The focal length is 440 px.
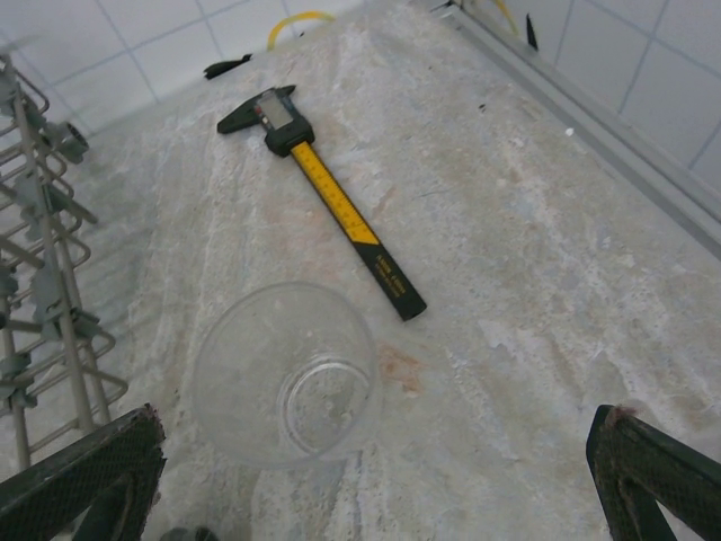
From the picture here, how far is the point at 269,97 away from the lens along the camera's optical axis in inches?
13.71

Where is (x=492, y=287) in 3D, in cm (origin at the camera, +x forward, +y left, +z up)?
(25.3, -7.3, -1.0)

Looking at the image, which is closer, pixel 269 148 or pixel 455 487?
pixel 455 487

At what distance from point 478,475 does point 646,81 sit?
0.296 metres

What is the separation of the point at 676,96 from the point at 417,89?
17.9 cm

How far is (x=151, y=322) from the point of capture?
28.4 cm

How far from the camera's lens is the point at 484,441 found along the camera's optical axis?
215 millimetres

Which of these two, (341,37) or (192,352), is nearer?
(192,352)

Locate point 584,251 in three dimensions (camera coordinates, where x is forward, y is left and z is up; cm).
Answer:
(25.3, -12.7, 1.1)

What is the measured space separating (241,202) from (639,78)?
0.303 metres

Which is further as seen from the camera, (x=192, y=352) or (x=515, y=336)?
(x=192, y=352)

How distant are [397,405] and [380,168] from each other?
163 millimetres

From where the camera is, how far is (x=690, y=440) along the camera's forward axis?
200 mm

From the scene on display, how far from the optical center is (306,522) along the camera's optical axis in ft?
0.696

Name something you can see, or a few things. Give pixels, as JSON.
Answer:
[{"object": "clear cup", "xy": [287, 377]}]

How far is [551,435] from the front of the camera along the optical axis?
21.1cm

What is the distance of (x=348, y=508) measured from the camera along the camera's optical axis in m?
0.212

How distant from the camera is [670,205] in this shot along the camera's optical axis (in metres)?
0.265
